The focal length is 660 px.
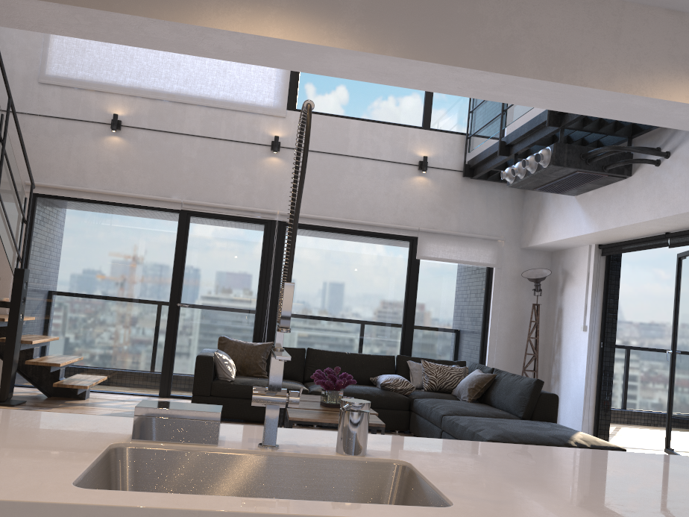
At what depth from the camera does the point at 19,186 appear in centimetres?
592

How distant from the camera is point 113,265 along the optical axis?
23.5 ft

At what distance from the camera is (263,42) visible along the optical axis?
2974mm

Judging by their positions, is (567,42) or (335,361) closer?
(567,42)

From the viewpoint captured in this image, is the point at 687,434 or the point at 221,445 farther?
the point at 687,434

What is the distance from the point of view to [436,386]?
659 centimetres

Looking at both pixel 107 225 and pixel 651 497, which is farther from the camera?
pixel 107 225

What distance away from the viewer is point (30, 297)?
7.01 meters

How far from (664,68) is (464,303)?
4773 millimetres

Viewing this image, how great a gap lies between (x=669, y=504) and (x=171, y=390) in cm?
637

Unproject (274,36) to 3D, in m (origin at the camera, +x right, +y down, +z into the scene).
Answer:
(-0.30, -0.97, 2.91)

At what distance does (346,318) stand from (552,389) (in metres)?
2.46

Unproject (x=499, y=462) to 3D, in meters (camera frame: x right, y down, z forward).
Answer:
(0.40, 0.53, 1.69)

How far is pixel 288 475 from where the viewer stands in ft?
5.15

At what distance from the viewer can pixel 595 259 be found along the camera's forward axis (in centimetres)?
686

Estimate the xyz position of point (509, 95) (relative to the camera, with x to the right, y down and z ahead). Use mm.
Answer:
(826, -812, 3322)

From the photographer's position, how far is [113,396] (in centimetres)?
686

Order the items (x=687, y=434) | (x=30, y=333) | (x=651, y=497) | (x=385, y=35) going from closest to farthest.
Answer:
(x=651, y=497) < (x=385, y=35) < (x=687, y=434) < (x=30, y=333)

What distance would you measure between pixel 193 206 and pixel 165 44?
13.9 ft

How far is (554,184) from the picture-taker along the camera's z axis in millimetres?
6161

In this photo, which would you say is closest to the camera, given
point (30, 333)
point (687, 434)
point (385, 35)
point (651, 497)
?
point (651, 497)

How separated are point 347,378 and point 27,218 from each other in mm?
3359

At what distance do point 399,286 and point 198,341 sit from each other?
234cm
